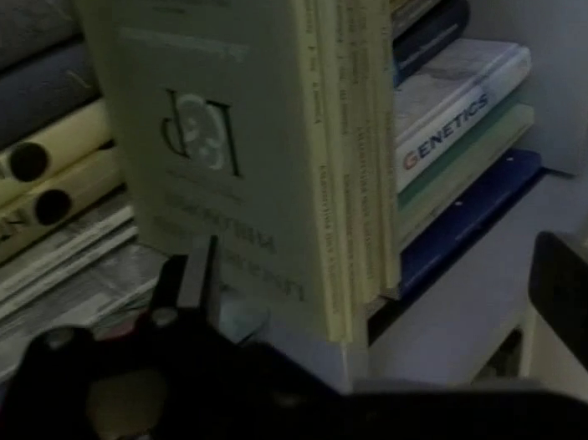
> Using depth, how far is the spot at <18, 22> from the spot at <301, 181>? Use cm. Use a full sentence.
The actual distance between the spot at <18, 22> and the spot at <301, 181> is close to 17.4 centimeters.
> Compute the depth of the spot at <17, 121> in camera coordinates. Use cm. Use a full sentence.
Looking through the camera, the spot at <17, 121> is about 30.3 centimeters away.
> Of the spot at <74, 68> and the spot at <301, 181>, which sits deeper in the scene? Use a full sentence.
Between the spot at <74, 68> and the spot at <301, 181>, the more distant from the lens is the spot at <74, 68>.
